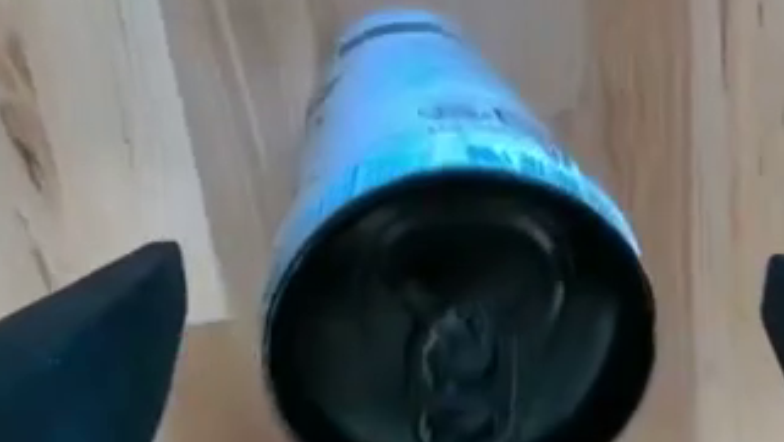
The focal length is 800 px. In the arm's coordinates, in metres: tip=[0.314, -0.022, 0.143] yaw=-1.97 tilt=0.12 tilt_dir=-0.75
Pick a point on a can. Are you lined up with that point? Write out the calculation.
Can: at (460, 296)
Spot straight below the gripper: (491, 278)
Offset right in the picture: about -0.004 m
Offset up in the picture: about -0.003 m
Picture right, in the arm's axes = (cos(yaw), sin(yaw)) = (cos(-1.97), sin(-1.97)) = (-0.389, -0.921)
Picture up, in the arm's axes = (-sin(yaw), cos(yaw)) = (0.921, -0.389)
Move = offset right * picture right + offset up * picture up = -0.004 * (-0.389, -0.921) + (-0.003) * (0.921, -0.389) = (-0.001, 0.005) m
Target = tip + move = (0.314, -0.022) + (-0.001, 0.005) = (0.313, -0.017) m
Length of the move = sqrt((-0.001)^2 + 0.005^2) = 0.005 m
Lined up (within 0.02 m)? 0.005 < 0.02, so yes
